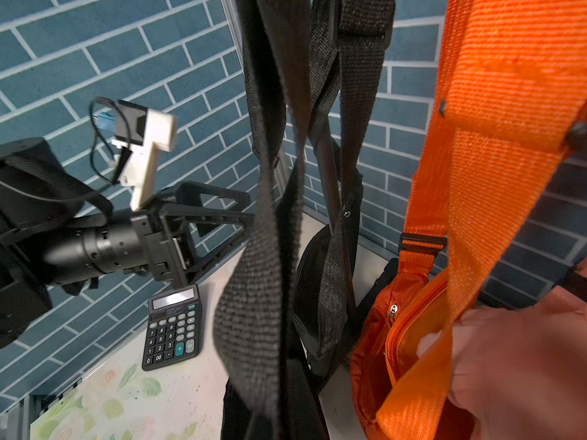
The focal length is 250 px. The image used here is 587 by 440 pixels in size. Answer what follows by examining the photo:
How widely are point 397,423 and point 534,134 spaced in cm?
19.1

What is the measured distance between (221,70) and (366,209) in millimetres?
399

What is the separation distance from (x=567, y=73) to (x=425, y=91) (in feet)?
0.980

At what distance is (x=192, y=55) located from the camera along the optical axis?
469mm

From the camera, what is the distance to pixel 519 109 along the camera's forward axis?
8.2 centimetres

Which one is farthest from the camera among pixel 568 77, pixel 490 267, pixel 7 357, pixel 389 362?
pixel 7 357

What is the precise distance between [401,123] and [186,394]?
1.788 feet

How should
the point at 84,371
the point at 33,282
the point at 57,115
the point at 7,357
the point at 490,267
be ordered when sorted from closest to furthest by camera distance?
the point at 490,267 < the point at 33,282 < the point at 57,115 < the point at 7,357 < the point at 84,371

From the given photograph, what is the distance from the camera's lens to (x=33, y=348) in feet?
1.500

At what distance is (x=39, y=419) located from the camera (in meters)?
0.449

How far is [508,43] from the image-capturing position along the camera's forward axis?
82 millimetres

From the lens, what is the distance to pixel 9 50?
1.047 ft

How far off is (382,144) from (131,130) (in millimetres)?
360

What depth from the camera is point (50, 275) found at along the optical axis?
19.7cm

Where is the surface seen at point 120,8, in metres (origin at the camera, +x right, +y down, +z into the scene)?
(-0.265, -0.301, 0.379)

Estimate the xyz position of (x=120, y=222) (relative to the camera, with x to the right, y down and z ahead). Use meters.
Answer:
(-0.150, 0.002, 0.210)

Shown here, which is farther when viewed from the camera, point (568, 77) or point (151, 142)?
point (151, 142)

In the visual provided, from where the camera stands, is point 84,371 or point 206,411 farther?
point 84,371

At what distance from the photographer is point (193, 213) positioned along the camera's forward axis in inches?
8.37

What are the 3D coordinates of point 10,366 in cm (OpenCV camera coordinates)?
(-53.8, 25.8, 44.2)

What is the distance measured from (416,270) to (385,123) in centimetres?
20.8

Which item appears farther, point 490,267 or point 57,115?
point 57,115

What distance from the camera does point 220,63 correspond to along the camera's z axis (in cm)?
50.9
